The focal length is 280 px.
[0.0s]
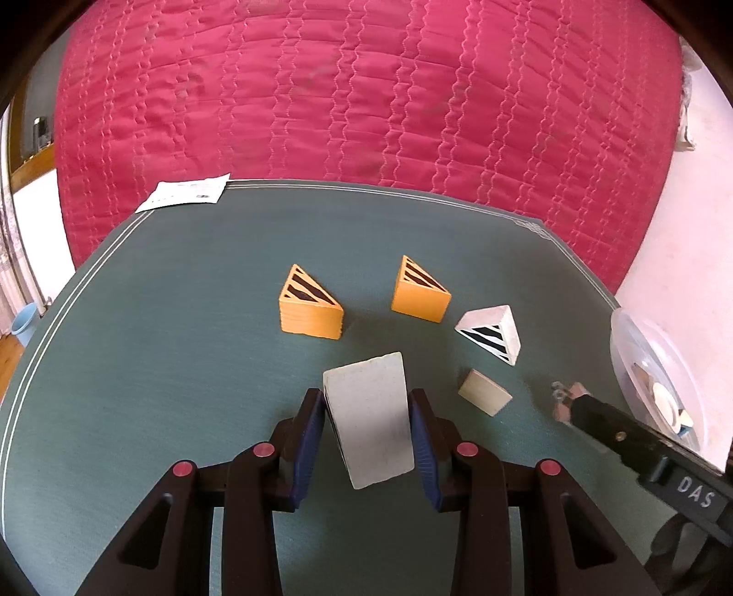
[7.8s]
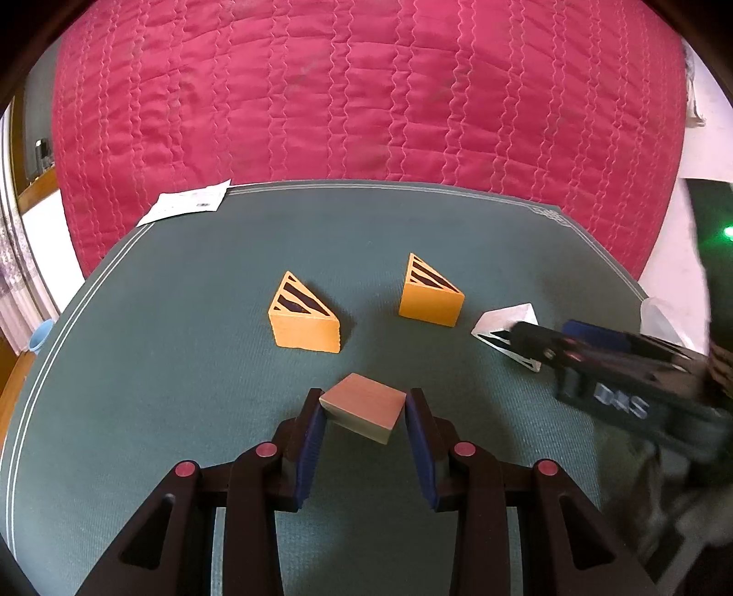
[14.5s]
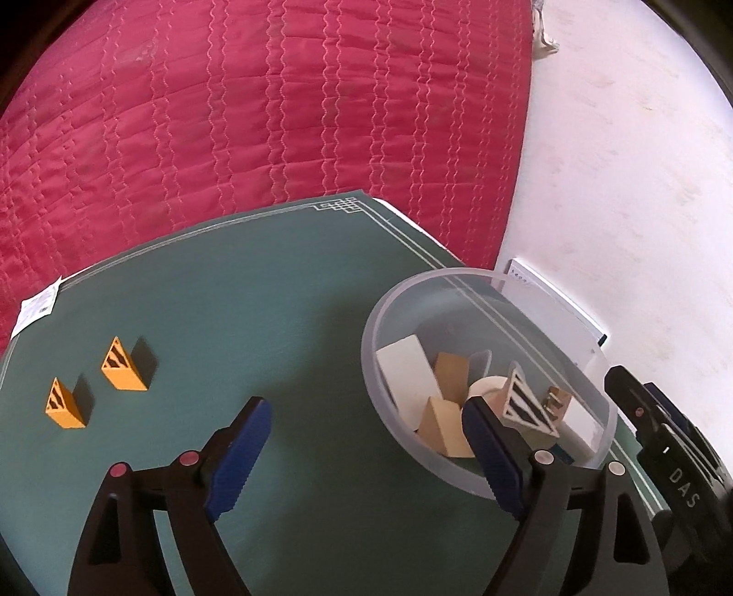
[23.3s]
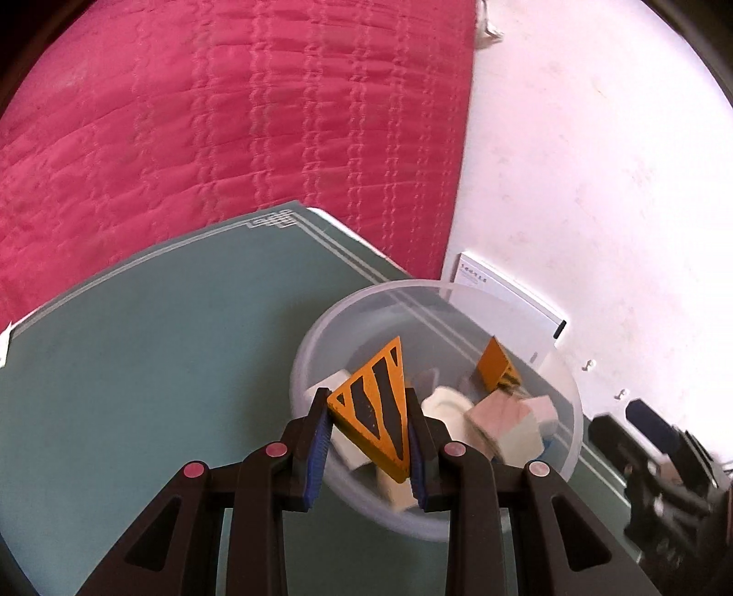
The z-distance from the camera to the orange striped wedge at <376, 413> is 10 centimeters.
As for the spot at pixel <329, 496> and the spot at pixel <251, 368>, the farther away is the spot at pixel <251, 368>.
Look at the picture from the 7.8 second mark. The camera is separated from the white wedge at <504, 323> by 18 centimeters.
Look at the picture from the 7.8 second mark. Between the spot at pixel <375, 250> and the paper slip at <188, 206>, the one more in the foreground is the spot at pixel <375, 250>.
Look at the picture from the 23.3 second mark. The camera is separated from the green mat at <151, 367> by 20 centimeters.
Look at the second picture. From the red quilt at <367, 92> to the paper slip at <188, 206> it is 33 centimeters.
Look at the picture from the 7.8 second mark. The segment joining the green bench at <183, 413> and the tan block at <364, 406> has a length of 11 centimeters.
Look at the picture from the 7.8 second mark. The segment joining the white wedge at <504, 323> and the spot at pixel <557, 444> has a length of 9 centimeters.
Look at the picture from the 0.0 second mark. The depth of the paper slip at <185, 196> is 33 centimeters.
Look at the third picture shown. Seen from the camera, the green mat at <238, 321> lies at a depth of 25 centimeters.
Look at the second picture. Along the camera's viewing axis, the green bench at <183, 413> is 13 centimeters out.
